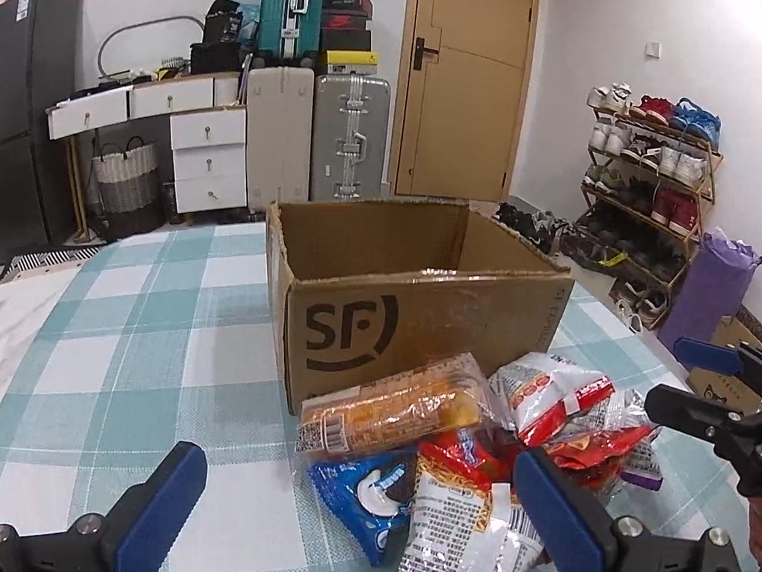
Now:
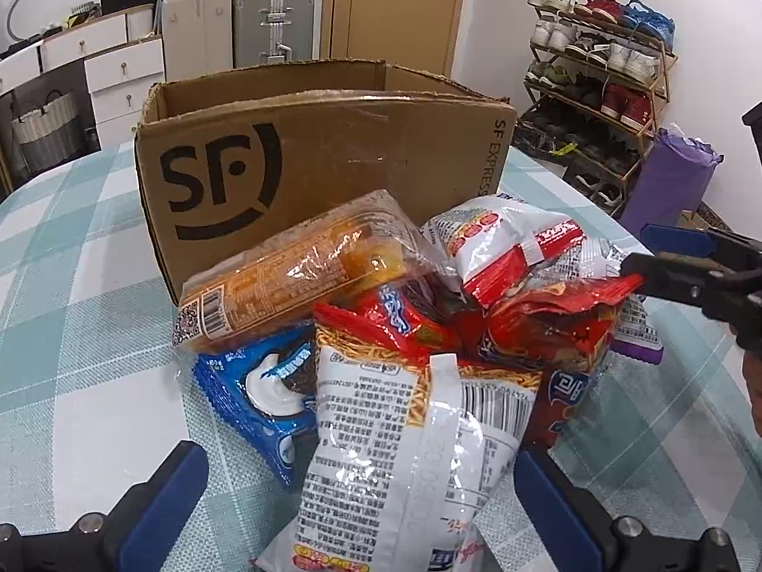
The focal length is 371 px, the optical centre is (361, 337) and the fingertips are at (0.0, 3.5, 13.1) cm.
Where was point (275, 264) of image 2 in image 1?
[387, 405]
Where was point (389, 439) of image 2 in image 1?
[462, 538]
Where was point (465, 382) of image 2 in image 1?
[514, 506]
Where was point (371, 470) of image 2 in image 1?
[448, 556]
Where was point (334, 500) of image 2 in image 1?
out of view
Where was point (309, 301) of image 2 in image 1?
[411, 438]
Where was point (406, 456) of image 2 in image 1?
[471, 549]
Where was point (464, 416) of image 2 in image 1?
[510, 528]
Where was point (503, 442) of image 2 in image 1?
[531, 547]
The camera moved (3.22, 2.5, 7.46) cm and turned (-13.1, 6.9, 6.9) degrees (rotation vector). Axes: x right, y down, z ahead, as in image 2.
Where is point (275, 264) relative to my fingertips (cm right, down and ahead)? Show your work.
Same point in image 1: (387, 405)
Lens distortion: small
Without the rotation = (387, 405) rotated by (13.1, -6.9, -6.9) degrees = (345, 319)
Parallax in x = 345 - 275 = 70 px
Pixels from centre = 345 - 361 = -16 px
Depth = (focal length * move right - pixels from centre * move ahead) / parallax = (371 * 3.22 - (-16) * 7.46) / 70 = (1194.62 - (-119.36)) / 70 = 1313.98 / 70 = 18.8 cm
Right of the camera ~ -4.5 cm
Down from the camera ~ -3.8 cm
Offset = (right, down, depth) - fingertips = (-4.5, -3.8, 18.8) - (0.0, 3.5, 13.1) = (-4.5, -7.3, 5.7) cm
Between the fingers? no
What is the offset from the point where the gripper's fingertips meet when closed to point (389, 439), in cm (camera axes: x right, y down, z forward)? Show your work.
Same point in image 1: (462, 538)
Lens distortion: too large to triangulate
Estimated depth ~ 12.1 cm
Right of the camera = (x - centre x) * depth / focal length = (389 - 361) * 12.1 / 371 = 0.9 cm
Down from the camera = (y - centre y) * depth / focal length = (439 - 337) * 12.1 / 371 = 3.3 cm
Offset = (right, down, depth) - fingertips = (0.9, 3.3, 12.1) - (0.0, 3.5, 13.1) = (0.9, -0.2, -1.0) cm
Between the fingers? yes
